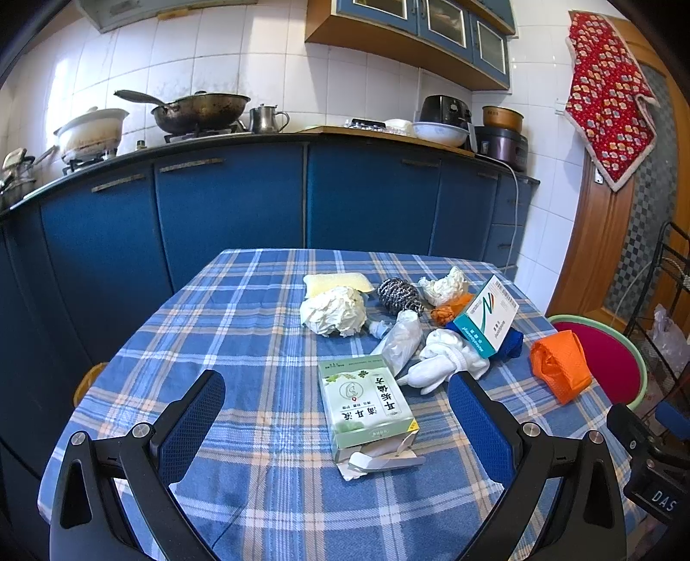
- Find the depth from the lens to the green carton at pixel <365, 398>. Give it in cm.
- I'd say 18.2cm.
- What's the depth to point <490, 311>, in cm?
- About 23.0cm.
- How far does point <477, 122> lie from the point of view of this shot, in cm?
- Its depth is about 123.9cm.
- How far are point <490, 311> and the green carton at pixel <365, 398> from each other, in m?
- 0.150m or so.
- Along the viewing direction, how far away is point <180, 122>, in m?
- It's 0.548m away.
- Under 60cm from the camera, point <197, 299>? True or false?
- true
